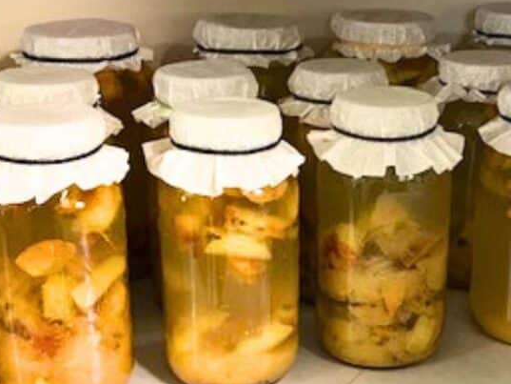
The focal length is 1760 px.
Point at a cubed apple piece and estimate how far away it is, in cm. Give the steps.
Location: (238, 247)
Edges: (206, 244), (269, 251)
Size in pixels = √((269 − 206)² + (251 − 244)²) = 63 px
Actual size ≈ 4.5 cm
Distance from the camera = focal length × actual size / size in pixels = 1760 × 4.5 / 63 = 125.7 cm
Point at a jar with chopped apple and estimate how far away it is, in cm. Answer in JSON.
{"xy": [51, 256], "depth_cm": 122.8}
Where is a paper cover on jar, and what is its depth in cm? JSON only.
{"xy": [39, 152], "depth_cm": 118.1}
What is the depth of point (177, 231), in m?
1.264
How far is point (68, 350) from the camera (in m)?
1.244
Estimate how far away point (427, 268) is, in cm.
128.9
